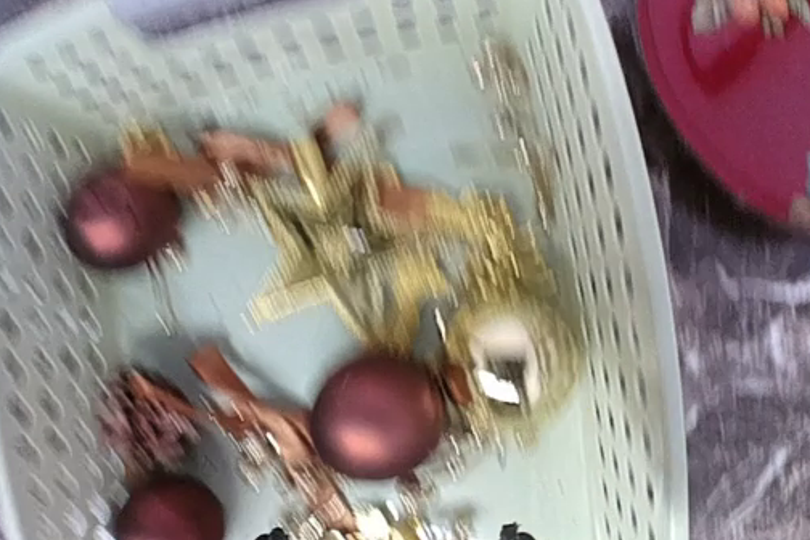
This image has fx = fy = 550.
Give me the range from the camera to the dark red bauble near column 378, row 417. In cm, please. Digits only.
16.8
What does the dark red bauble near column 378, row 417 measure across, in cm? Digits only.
4.2
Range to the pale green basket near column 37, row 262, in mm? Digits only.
178
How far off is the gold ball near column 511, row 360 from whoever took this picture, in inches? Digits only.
6.7
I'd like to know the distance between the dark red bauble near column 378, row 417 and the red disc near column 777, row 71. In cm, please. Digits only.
22.5
